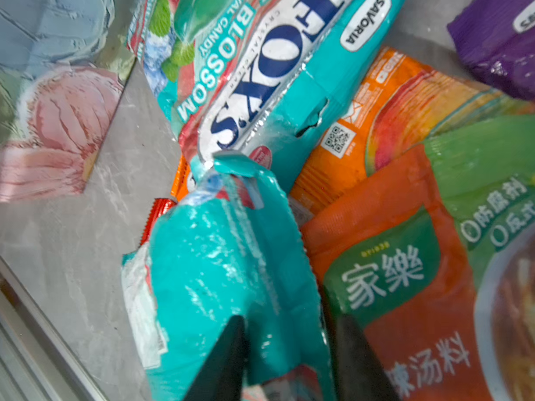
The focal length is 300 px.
1. To end up at the teal packet located at (220, 263), should the green packet located at (515, 261) be nudged left or right?
Left
2. For the gripper to avoid the green packet located at (515, 261), is the correct image-space direction down or up?
Down
